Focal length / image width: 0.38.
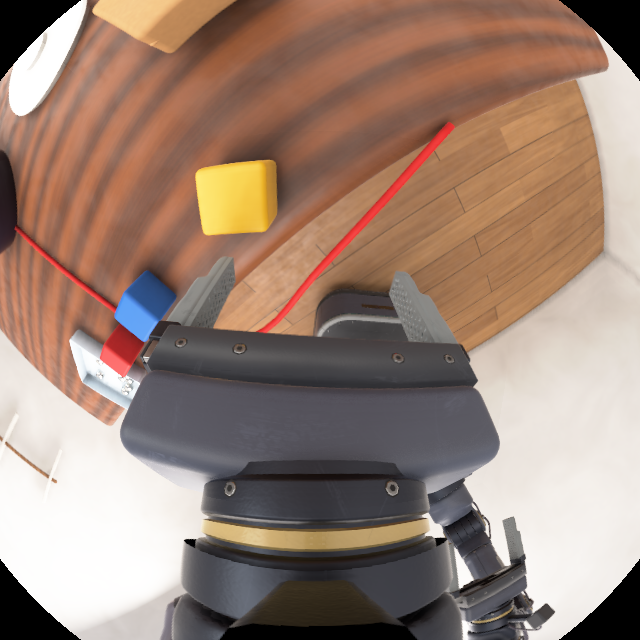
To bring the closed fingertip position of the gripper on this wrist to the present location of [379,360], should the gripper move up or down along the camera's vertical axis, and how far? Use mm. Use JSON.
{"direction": "down", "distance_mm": 44}

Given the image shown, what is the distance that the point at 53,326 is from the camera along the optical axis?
0.265 meters

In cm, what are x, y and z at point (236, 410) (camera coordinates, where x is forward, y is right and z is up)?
(5.4, -2.1, -2.2)

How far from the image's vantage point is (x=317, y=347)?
0.075 m

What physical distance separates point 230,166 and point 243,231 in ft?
0.152

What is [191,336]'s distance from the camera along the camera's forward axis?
0.072 m

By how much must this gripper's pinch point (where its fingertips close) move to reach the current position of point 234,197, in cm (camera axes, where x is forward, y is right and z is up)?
(-2.5, -5.2, 4.9)

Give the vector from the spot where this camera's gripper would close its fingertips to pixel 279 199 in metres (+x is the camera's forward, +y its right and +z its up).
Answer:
(0.022, -0.030, 0.070)

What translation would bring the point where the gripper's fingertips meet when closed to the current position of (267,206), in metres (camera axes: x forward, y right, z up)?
(-0.016, -0.031, 0.044)

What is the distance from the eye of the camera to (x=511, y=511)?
2.066 ft

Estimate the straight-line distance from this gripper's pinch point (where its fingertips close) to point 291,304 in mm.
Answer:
96

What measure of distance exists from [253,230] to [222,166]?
0.050 meters

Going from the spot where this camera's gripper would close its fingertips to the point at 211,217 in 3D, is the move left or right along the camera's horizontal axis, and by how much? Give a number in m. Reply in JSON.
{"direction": "left", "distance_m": 0.071}

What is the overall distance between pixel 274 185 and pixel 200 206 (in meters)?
0.058

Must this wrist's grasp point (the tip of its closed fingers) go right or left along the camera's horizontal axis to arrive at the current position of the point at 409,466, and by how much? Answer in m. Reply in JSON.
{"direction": "right", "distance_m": 0.025}

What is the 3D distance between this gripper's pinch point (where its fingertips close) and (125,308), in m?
0.196

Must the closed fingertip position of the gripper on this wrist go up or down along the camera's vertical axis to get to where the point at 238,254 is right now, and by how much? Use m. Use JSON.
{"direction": "up", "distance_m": 0.031}

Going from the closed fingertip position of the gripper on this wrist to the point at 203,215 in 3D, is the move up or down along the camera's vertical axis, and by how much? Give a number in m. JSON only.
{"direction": "up", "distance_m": 0.041}

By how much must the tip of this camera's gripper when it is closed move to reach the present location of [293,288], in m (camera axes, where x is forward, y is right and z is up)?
(0.934, -0.118, 0.114)

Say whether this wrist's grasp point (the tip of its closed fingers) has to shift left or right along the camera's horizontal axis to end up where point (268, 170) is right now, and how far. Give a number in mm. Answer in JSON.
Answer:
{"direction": "left", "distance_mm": 30}
